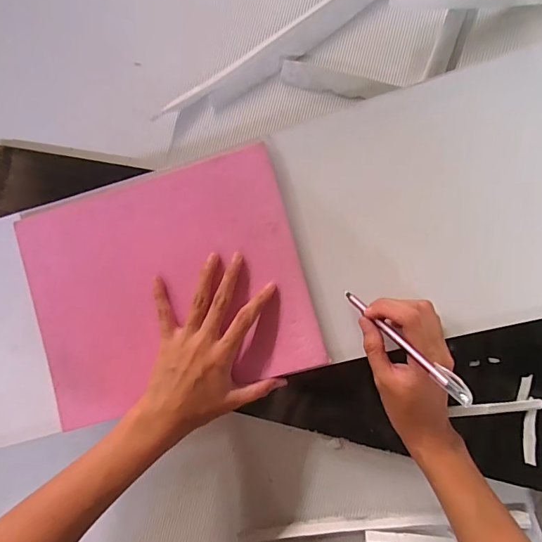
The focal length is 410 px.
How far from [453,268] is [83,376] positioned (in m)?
0.368

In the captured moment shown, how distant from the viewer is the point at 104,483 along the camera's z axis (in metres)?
0.301

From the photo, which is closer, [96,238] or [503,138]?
[503,138]

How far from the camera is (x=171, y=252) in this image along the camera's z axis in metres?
0.395

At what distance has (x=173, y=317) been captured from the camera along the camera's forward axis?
38.5 centimetres

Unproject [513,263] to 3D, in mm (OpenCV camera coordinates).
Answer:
(213, -7, 372)

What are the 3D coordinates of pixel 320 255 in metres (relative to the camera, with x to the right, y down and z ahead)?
(0.047, -0.015, 0.391)

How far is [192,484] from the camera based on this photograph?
0.425 meters

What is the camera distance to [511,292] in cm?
36.9

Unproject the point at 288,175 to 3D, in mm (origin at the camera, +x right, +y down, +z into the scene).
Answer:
(16, -91, 392)

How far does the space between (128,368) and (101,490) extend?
0.393 feet

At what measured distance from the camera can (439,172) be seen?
37.9 centimetres

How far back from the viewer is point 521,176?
36.8cm

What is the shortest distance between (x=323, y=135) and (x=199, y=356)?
23.2cm

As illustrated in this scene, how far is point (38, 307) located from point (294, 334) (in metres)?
0.258

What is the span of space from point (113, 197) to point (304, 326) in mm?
229

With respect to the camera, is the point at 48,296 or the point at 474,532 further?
the point at 48,296

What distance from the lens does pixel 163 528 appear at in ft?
1.398

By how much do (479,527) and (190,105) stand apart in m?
0.456

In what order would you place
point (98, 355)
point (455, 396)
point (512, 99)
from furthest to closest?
point (98, 355)
point (512, 99)
point (455, 396)

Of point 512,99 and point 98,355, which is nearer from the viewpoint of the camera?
point 512,99

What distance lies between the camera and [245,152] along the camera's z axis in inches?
15.37

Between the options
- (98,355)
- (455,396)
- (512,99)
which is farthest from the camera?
(98,355)
